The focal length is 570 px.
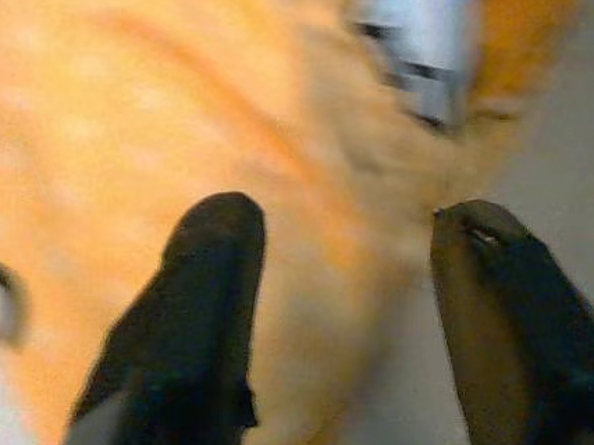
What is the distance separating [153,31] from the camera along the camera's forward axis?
0.781ft

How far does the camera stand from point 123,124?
231 mm

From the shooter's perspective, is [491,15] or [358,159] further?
[491,15]

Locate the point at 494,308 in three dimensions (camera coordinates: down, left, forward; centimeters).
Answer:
(1.1, -2.5, 7.1)

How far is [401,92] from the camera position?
28.3 centimetres

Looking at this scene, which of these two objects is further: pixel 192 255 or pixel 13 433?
pixel 13 433

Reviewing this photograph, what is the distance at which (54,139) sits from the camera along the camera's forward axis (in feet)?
0.75

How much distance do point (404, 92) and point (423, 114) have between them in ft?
0.07

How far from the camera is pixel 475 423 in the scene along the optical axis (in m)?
0.08

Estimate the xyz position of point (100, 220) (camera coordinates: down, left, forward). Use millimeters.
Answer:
(-1, 77, 224)

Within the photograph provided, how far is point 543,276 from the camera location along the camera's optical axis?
0.07m

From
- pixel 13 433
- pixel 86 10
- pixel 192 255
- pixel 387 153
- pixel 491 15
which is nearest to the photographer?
pixel 192 255

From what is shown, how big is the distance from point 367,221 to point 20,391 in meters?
0.17

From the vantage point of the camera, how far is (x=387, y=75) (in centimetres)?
27.5

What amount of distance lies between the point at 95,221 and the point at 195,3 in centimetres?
10.3

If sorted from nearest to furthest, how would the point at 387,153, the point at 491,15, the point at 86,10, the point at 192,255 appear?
the point at 192,255 → the point at 86,10 → the point at 387,153 → the point at 491,15

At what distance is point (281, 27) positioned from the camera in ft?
0.80

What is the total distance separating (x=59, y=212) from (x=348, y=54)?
0.14 metres

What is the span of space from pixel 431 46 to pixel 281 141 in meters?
0.11

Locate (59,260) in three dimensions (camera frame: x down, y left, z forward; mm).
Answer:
(15, 91, 221)

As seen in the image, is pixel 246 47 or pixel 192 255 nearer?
pixel 192 255

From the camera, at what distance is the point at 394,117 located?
0.28m

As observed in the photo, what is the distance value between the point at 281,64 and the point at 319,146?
40mm
